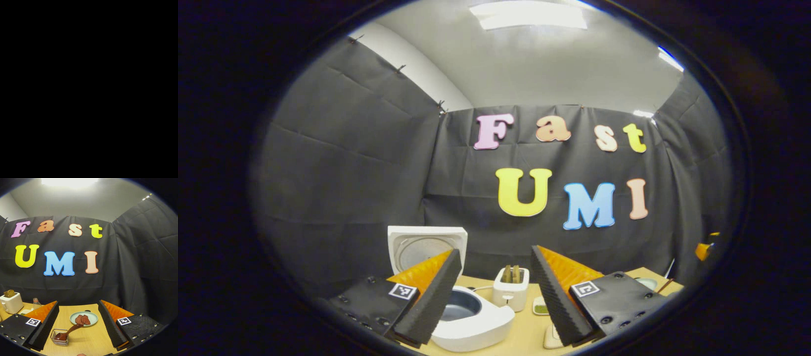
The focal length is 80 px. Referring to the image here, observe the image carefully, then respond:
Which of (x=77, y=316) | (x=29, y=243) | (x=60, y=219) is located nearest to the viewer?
(x=77, y=316)

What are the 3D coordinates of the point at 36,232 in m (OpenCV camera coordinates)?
(-0.665, -0.525, 0.773)

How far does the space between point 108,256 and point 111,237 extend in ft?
1.252

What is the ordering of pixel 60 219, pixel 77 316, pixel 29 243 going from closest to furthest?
pixel 77 316 < pixel 29 243 < pixel 60 219

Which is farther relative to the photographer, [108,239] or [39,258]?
[108,239]

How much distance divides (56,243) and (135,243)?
0.967 meters

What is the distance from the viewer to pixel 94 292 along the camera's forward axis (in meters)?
0.885

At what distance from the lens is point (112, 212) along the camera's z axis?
5.759ft

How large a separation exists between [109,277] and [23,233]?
52.20 inches

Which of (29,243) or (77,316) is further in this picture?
(29,243)

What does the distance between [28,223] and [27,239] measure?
1.046 ft

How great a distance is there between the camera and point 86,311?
20.67 inches

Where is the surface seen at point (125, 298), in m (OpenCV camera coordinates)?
(0.424, 0.395, 0.762)

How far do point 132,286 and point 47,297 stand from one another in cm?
95.7

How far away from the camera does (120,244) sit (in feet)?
3.430

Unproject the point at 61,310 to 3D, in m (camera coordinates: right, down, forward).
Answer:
(-0.230, 0.429, 0.564)

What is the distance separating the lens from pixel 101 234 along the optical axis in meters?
1.060

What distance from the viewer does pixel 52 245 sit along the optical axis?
2.748ft

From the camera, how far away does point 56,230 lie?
87.4 cm

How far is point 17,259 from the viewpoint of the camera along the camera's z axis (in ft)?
2.178

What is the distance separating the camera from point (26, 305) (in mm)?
494

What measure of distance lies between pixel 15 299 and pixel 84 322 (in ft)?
1.855

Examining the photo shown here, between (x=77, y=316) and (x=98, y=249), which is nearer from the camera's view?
(x=77, y=316)
